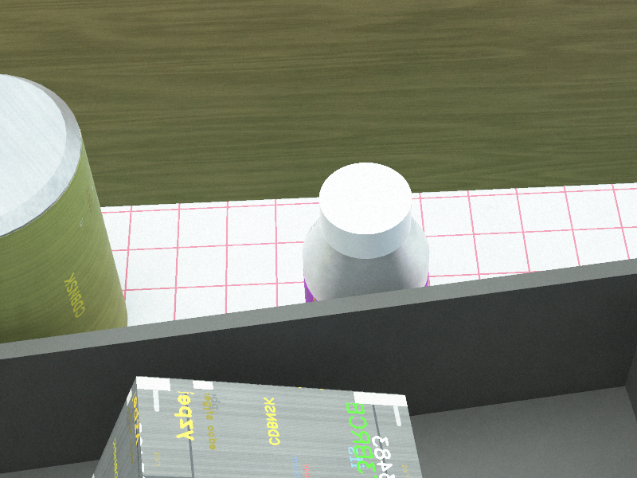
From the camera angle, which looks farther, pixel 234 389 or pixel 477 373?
pixel 477 373

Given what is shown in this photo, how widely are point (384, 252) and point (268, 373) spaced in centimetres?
5.8

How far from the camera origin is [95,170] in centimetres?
105.2

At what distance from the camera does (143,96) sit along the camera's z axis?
3.236ft

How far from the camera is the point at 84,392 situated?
1.409 feet

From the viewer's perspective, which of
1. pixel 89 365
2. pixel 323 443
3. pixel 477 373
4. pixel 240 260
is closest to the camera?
pixel 323 443

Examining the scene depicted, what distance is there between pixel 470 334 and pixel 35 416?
14.9 centimetres

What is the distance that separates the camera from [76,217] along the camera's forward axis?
423mm

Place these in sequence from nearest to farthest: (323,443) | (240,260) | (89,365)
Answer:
(323,443) < (89,365) < (240,260)

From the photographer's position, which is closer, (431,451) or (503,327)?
(503,327)

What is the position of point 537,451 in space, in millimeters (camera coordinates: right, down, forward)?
(78, 76, 462)

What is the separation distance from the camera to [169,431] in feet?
1.218

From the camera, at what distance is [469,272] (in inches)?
20.28

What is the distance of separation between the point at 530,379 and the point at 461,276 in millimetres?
64

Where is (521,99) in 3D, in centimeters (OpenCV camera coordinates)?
(15.7, -10.7, 100.2)

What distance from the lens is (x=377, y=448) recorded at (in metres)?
0.393

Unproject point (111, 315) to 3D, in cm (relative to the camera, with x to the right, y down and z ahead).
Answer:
(-7.6, 2.8, 47.4)

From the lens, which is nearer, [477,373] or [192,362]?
[192,362]

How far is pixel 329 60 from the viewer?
0.963m

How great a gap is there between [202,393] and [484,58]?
63.0 centimetres

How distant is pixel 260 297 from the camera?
511 mm

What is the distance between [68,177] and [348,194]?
0.090m

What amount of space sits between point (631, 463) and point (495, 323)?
7.8 cm
